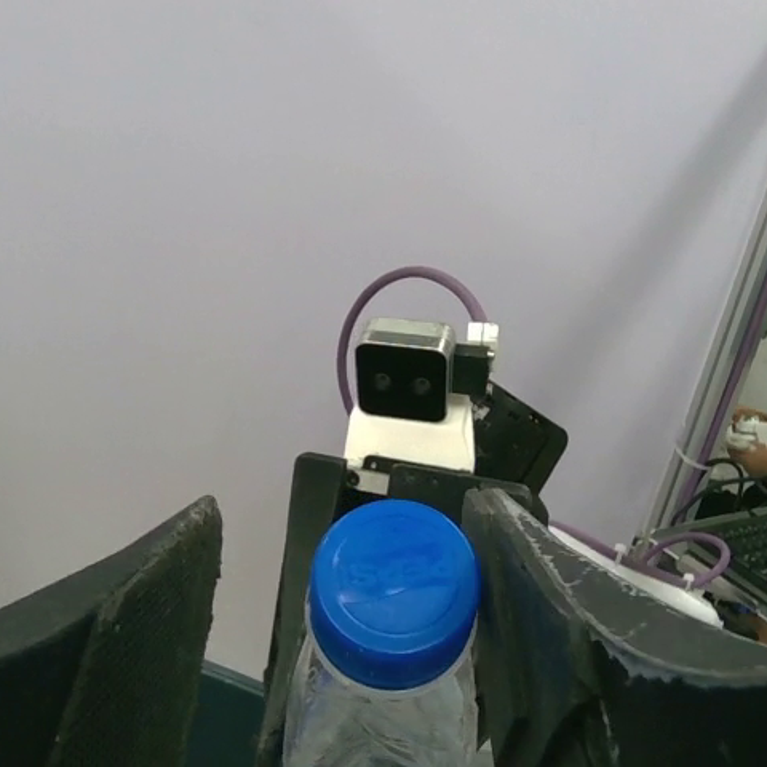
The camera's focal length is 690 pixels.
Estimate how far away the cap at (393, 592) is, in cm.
11.7
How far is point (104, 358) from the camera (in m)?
0.70
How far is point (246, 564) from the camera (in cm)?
78.9
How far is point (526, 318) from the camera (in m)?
0.70
